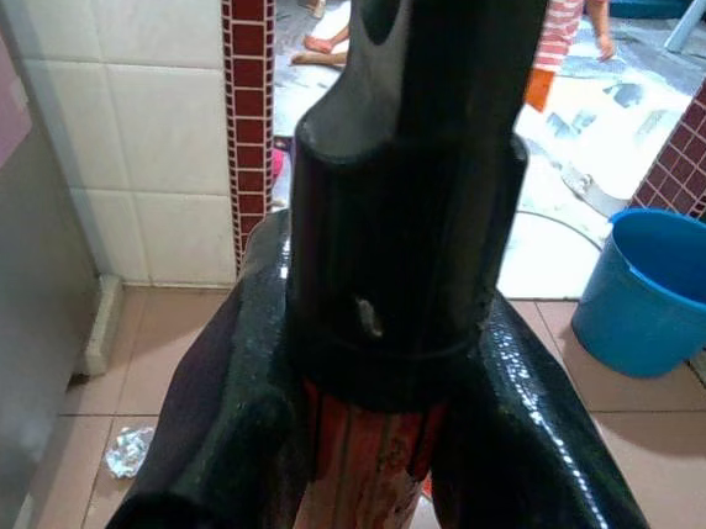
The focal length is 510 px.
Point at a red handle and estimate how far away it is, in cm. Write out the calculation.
Position in the image: (364, 485)
Opposite edges: (317, 458), (429, 468)
Span in the image = sqrt((429 - 317)^2 + (468 - 458)^2) = 112 px
True span: about 1.6 cm
Depth = focal length * true span / span in the image = 510 * 1.6 / 112 = 7.3 cm
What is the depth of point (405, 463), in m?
0.067
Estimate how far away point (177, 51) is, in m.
0.759
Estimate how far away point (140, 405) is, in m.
0.892
